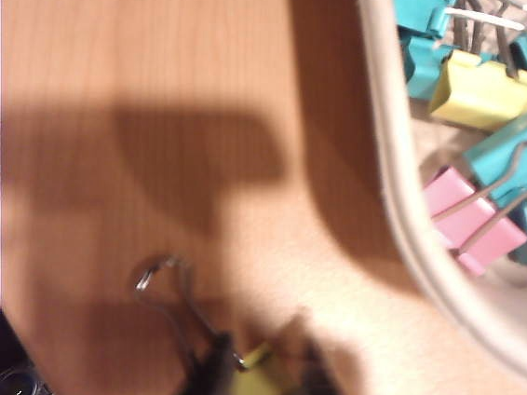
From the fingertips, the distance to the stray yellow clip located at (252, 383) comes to 1.3 cm.
